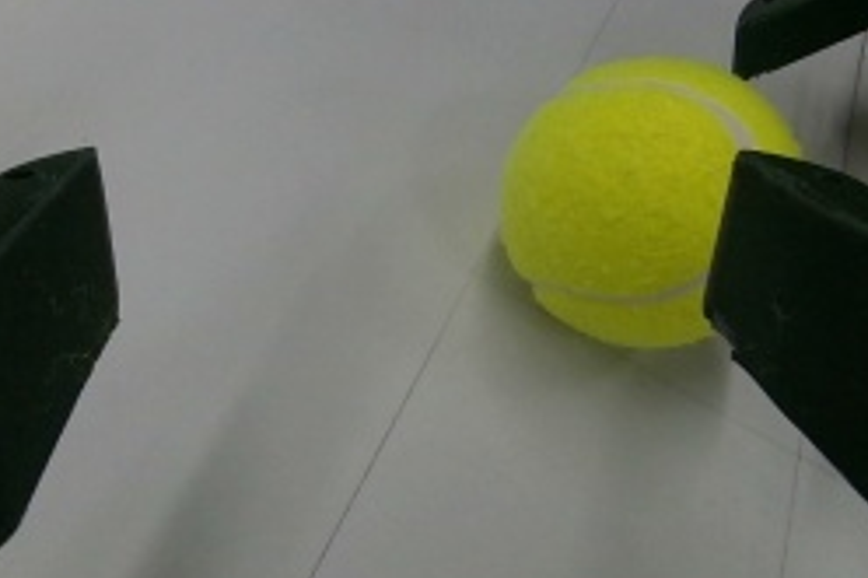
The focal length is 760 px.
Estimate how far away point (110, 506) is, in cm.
14.8
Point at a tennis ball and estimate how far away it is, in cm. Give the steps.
Pixel: (628, 145)
Edge pixels: (569, 324), (697, 63)
Size in the image = sqrt((697 - 569)^2 + (324 - 63)^2) = 291 px
True size ≈ 6.3 cm
Depth = focal length * true size / size in the image = 760 * 6.3 / 291 = 16.5 cm
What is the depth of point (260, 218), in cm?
19.4
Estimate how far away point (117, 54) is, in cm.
21.5
